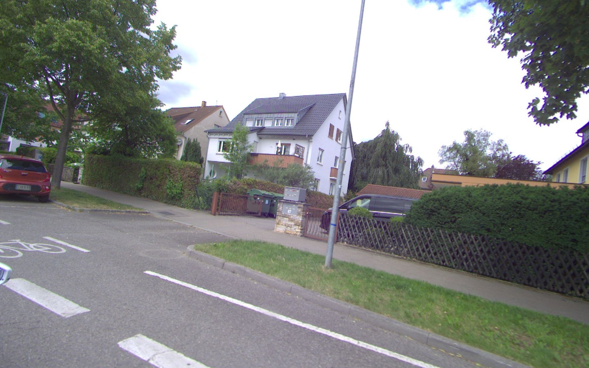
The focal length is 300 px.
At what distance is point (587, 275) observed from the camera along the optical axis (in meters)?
6.15

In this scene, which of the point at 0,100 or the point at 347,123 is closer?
the point at 347,123

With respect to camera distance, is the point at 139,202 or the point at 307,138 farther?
the point at 307,138

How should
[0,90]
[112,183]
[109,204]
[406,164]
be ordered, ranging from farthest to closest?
1. [406,164]
2. [0,90]
3. [112,183]
4. [109,204]

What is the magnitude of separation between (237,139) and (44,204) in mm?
17149

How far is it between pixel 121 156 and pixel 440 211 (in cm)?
1744

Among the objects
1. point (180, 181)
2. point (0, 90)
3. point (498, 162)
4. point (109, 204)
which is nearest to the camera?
point (109, 204)

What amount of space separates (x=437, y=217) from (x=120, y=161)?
17.1m

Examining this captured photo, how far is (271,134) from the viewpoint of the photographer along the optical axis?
28527mm

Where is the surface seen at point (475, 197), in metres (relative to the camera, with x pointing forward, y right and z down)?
(7.57, 4.50, 0.14)

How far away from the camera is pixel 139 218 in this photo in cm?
1056

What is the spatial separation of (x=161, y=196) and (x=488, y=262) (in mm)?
13751

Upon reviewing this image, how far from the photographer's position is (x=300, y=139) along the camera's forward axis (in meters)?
27.5

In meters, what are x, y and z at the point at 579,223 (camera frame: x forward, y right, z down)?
(6.32, 5.93, 0.63)

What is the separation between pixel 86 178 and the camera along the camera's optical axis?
65.2 ft

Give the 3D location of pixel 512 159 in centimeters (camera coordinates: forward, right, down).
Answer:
(3194, 2285, -329)

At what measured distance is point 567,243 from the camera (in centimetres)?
641

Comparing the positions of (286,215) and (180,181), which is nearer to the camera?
(286,215)

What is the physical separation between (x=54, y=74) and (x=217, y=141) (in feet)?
52.3

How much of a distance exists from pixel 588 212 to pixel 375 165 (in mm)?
30720

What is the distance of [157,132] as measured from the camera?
18597 mm

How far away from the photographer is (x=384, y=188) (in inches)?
1296

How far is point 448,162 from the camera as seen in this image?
112ft
